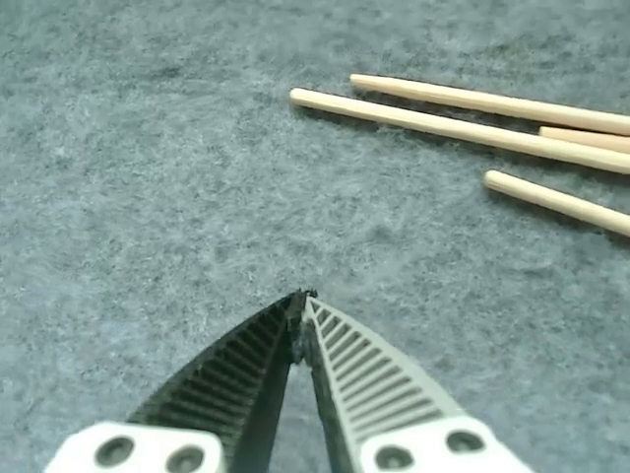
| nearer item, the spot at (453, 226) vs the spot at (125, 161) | The spot at (453, 226) |
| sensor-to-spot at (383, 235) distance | 150 mm |
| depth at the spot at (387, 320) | 145 mm |
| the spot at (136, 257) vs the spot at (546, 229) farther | The spot at (136, 257) |
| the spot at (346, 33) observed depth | 165 mm |
